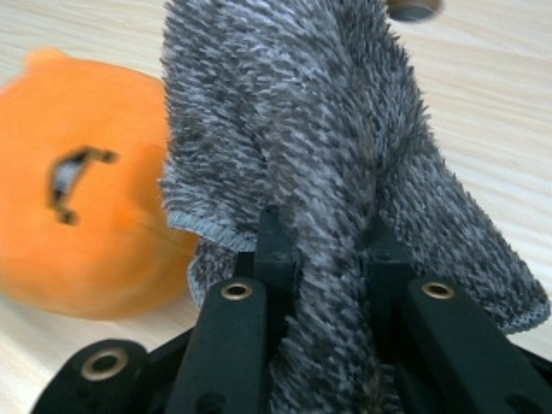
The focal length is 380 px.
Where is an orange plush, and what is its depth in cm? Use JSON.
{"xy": [52, 202], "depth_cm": 15.3}
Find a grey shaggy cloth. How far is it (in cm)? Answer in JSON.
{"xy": [304, 137], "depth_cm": 7.9}
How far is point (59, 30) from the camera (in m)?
0.377
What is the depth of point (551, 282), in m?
0.190
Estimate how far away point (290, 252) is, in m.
0.079
